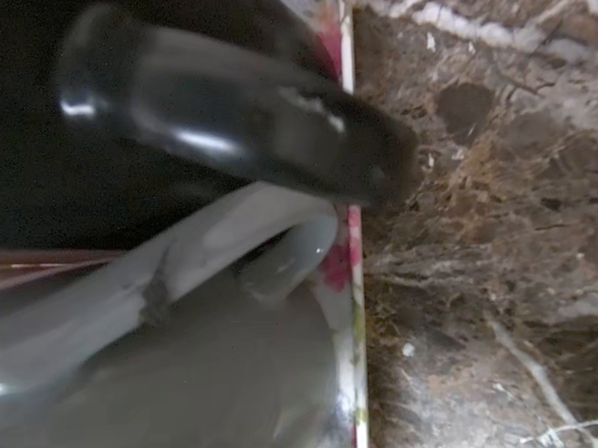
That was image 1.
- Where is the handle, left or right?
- Left.
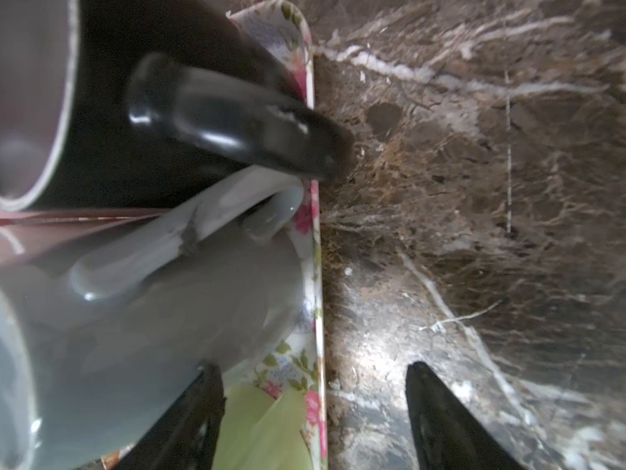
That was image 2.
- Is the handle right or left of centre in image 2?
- Left.
